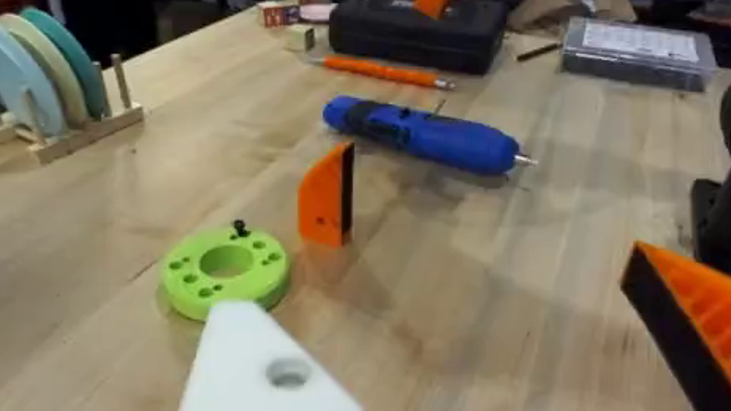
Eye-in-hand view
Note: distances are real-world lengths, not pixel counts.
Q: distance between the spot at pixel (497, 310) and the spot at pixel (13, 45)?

Best guess: 46.2 centimetres.

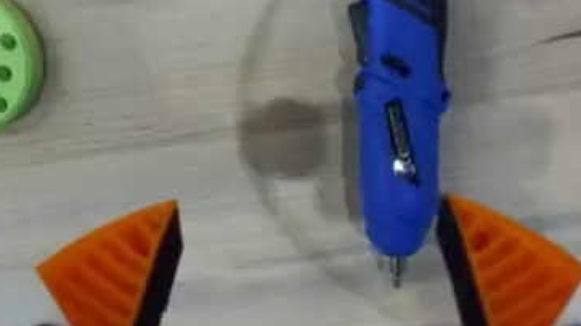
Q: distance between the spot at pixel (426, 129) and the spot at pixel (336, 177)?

Best guess: 7.3 centimetres.

